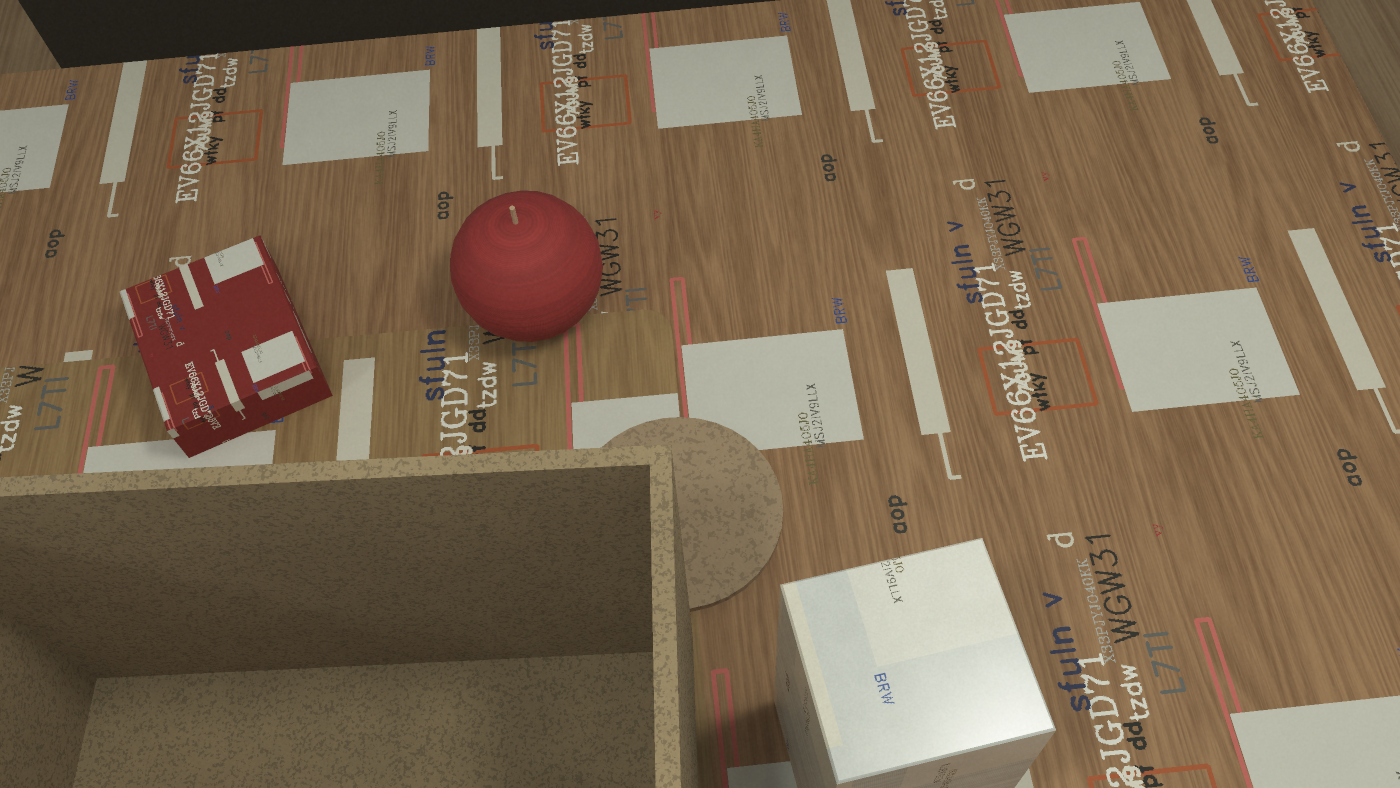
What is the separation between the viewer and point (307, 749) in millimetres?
511

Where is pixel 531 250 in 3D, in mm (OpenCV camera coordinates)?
(-76, -65, 563)

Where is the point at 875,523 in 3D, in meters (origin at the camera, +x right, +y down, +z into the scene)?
(0.078, 0.058, 0.558)

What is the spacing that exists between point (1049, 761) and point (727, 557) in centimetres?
15.6

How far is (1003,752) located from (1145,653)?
159 mm

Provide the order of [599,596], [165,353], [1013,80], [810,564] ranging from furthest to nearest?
[1013,80]
[165,353]
[810,564]
[599,596]

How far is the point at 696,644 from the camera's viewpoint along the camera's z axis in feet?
1.74

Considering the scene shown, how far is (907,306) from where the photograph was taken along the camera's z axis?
2.030ft

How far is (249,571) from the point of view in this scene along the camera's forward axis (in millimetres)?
441

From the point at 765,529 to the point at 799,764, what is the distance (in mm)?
115

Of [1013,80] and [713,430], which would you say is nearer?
[713,430]

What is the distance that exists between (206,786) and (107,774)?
4.2 centimetres

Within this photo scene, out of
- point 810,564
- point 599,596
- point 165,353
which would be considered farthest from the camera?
point 165,353

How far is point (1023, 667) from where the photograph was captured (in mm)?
393

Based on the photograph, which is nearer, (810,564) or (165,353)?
(810,564)

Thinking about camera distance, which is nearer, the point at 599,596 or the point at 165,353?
the point at 599,596

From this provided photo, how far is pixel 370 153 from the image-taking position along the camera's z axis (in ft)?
2.24

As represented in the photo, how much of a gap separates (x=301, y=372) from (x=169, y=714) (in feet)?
0.52

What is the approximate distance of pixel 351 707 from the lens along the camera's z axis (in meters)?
0.52

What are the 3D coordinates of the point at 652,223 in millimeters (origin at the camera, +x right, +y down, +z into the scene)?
(-25, -89, 652)

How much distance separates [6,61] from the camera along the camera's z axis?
6.141 ft

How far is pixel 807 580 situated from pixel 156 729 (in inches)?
11.48

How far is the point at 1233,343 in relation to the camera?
60.1 centimetres
